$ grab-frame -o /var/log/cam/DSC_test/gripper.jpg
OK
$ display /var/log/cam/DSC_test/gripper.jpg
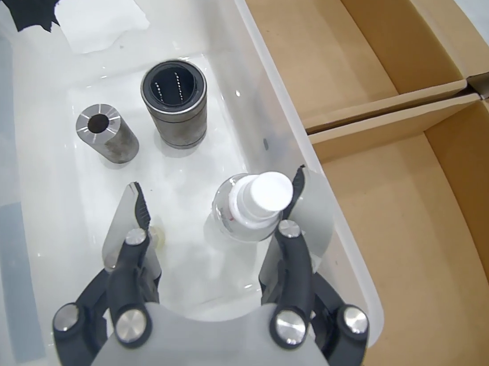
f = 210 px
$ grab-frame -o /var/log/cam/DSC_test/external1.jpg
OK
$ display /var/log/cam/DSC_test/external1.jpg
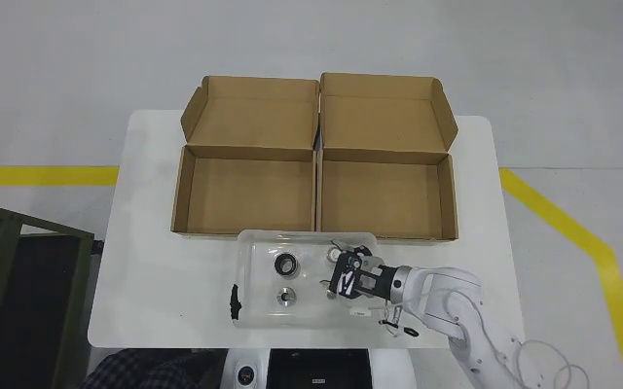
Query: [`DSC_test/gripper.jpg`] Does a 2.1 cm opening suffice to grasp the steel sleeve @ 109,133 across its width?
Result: no
